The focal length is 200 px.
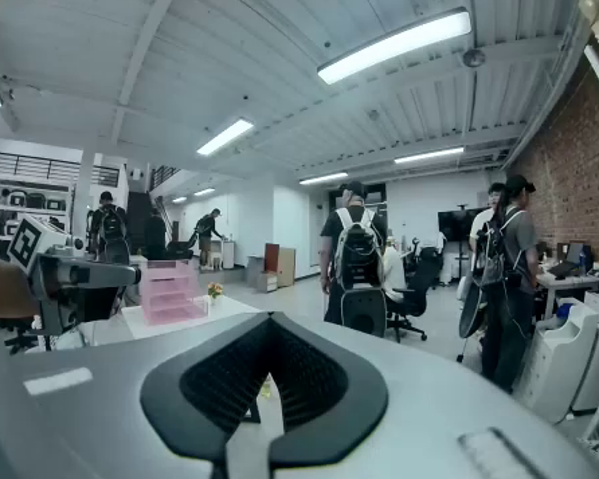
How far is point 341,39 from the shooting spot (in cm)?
128.9

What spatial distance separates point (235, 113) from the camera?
2405 millimetres

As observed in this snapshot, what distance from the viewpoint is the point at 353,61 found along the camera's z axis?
3.899ft

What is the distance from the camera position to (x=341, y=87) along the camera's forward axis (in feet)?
6.49

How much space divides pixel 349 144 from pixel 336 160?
0.83m

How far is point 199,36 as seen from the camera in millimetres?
1102

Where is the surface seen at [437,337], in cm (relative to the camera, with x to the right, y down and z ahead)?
(163.4, 118.1, 215.1)

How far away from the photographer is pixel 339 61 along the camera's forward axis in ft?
3.93

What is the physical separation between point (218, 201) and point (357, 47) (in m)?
5.39

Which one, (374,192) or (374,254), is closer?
(374,254)

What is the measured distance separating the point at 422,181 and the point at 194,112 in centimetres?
511.2

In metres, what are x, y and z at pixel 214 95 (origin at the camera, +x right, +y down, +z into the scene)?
(-1.008, -1.736, 1.970)

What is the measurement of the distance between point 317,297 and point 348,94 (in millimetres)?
3411

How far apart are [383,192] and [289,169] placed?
2556 millimetres

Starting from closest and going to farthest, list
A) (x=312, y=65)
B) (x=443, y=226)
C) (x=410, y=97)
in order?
(x=312, y=65), (x=410, y=97), (x=443, y=226)

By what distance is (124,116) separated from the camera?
197.2 centimetres

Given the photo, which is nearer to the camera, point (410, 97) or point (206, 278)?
point (410, 97)

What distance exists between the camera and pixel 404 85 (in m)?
1.65

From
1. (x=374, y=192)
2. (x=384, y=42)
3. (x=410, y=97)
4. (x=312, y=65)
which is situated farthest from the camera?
(x=374, y=192)

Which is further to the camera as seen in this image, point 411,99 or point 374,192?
point 374,192

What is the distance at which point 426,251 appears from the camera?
7.733ft

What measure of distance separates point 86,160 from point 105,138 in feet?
1.74

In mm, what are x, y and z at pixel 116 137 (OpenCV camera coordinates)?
(-2886, -1558, 2215)
